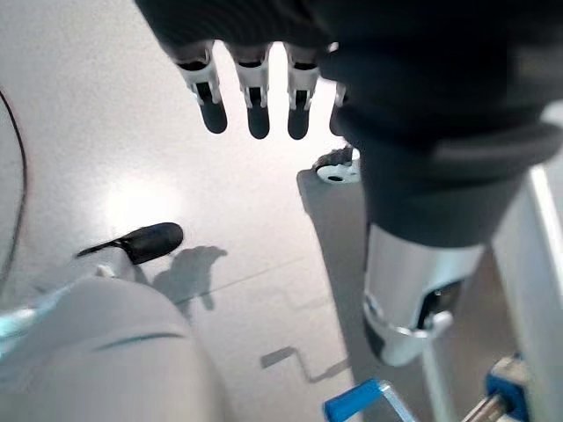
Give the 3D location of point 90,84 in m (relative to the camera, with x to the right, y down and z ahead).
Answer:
(-0.412, -0.298, 0.579)

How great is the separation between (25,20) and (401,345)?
2.821ft

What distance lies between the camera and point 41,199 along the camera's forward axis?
0.55m

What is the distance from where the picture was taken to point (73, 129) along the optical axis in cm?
56.4

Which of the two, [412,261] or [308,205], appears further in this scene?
[308,205]

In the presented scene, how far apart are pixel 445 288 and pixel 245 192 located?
60.2 cm

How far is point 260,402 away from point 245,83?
681 millimetres

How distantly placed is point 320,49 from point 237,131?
2.100ft

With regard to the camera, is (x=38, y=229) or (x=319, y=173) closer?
(x=38, y=229)

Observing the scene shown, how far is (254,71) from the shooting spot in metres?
0.15

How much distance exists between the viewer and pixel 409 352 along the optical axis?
0.409 feet

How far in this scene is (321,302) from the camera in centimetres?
70.1

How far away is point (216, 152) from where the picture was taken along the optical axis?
0.65 m

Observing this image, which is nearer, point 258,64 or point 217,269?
point 258,64

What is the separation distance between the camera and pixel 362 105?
2.50 inches

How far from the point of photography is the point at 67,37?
1.867ft

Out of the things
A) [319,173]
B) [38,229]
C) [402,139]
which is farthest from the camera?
[319,173]

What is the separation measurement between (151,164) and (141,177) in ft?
0.12

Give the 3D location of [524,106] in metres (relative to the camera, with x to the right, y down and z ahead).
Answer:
(0.043, -0.022, 0.050)

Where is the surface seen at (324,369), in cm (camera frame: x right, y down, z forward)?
(9.2, 35.8, 69.2)

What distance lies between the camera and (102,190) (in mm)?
574

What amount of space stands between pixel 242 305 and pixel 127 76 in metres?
0.57

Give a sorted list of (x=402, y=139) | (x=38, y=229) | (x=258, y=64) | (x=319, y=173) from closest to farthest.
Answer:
(x=402, y=139) < (x=258, y=64) < (x=38, y=229) < (x=319, y=173)
